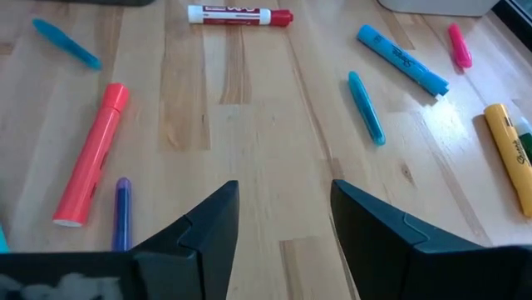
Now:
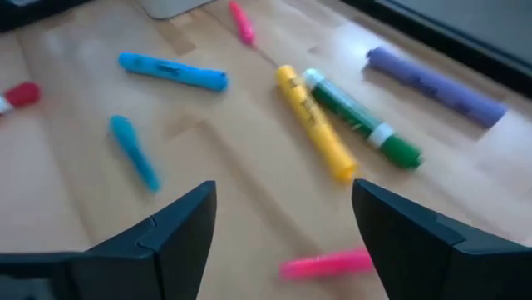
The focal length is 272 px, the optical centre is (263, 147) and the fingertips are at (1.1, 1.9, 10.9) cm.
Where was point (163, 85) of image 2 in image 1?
[386, 66]
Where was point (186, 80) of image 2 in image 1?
[411, 72]
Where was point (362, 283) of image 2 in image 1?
out of view
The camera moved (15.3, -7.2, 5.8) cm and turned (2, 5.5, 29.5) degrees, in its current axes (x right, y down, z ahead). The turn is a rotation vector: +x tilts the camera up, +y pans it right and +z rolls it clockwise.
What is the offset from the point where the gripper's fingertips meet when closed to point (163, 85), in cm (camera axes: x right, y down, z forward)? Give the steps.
In image 1: (386, 66)
Lens distortion: small
Without the rotation = (386, 66) rotated by (-2, -5.5, -29.5) degrees = (305, 37)
Shift in x = 305 - 163 = 142 px
Pixels from centre = 305 - 263 = 42 px
Depth = (focal length × move right - pixels from centre × move ahead) / shift = (272 × 15.3 - 42 × 5.8) / 142 = (4161.6 - 243.6) / 142 = 3918 / 142 = 27.6 cm
Right of the camera ≈ -10.3 cm
Down from the camera ≈ -6.3 cm
From the fingertips = (right, down, depth) - fingertips = (-10.3, -6.3, 27.6) - (1.1, 1.9, 10.9) = (-11.4, -8.2, 16.7) cm
Is that point where the fingertips would close? no
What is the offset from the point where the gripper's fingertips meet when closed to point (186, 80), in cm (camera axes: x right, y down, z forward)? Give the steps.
In image 1: (411, 72)
Lens distortion: small
Without the rotation = (411, 72) rotated by (-2, -5.5, -29.5) degrees = (328, 31)
Shift in x = 328 - 186 = 142 px
Pixels from centre = 328 - 263 = 65 px
Depth = (focal length × move right - pixels from centre × move ahead) / shift = (272 × 15.3 - 65 × 5.8) / 142 = (4161.6 - 377) / 142 = 3784.6 / 142 = 26.7 cm
Right of the camera = (x - centre x) × depth / focal length = (186 - 263) × 26.7 / 272 = -7.6 cm
Down from the camera = (y - centre y) × depth / focal length = (80 - 147) × 26.7 / 272 = -6.6 cm
From the fingertips = (right, down, depth) - fingertips = (-7.6, -6.6, 26.7) - (1.1, 1.9, 10.9) = (-8.7, -8.5, 15.8) cm
Is that point where the fingertips would close? no
